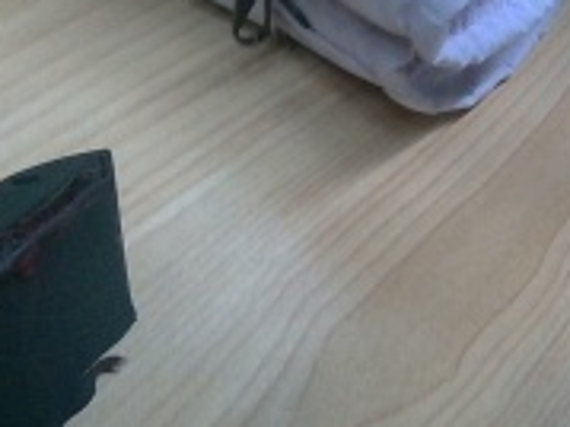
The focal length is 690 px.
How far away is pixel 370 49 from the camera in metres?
0.161

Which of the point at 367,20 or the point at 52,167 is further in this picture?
the point at 367,20

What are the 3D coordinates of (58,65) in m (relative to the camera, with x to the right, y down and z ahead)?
(-0.054, -0.037, 0.177)

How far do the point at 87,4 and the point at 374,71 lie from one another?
0.083 metres

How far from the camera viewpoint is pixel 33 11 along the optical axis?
0.624 ft

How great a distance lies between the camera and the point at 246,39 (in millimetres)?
185

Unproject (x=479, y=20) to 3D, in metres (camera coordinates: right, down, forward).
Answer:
(0.047, -0.046, 0.159)

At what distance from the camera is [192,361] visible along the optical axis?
0.130 meters

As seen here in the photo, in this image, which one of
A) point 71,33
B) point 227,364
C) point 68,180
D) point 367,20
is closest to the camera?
point 68,180

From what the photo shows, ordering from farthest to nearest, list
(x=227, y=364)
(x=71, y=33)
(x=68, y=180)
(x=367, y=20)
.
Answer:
(x=71, y=33), (x=367, y=20), (x=227, y=364), (x=68, y=180)

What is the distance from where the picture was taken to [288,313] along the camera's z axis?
5.37 inches

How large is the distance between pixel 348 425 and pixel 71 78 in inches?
4.20

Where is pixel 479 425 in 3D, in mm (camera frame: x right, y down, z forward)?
(35, 38, 122)

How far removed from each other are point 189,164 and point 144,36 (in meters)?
0.047

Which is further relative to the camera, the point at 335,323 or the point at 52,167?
the point at 335,323

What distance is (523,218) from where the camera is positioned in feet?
0.499

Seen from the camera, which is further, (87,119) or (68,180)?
(87,119)

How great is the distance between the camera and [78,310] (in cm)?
8.0

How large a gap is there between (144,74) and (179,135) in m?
0.023

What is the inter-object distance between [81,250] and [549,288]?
99mm

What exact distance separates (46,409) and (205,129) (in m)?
0.098

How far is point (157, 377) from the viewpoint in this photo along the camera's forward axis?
12.8cm

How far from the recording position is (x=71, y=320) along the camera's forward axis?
79mm
